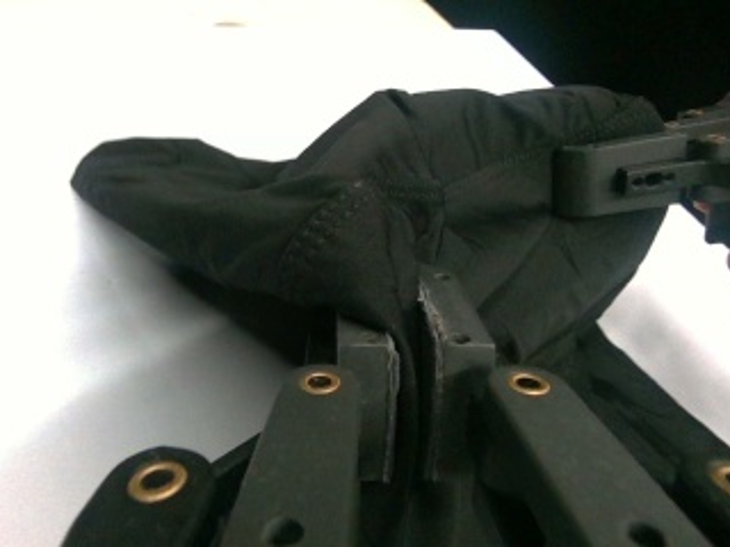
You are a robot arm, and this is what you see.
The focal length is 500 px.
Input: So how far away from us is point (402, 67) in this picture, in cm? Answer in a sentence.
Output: Point (402, 67) is at a depth of 32.5 cm.
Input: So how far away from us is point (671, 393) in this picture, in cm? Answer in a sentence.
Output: Point (671, 393) is at a depth of 24.0 cm.
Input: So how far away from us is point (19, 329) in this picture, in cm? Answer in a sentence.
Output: Point (19, 329) is at a depth of 12.9 cm.
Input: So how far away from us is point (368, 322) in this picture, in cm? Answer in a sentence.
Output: Point (368, 322) is at a depth of 9.1 cm.
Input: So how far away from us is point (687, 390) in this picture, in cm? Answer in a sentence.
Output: Point (687, 390) is at a depth of 24.8 cm.
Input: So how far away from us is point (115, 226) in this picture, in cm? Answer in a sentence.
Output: Point (115, 226) is at a depth of 16.2 cm.
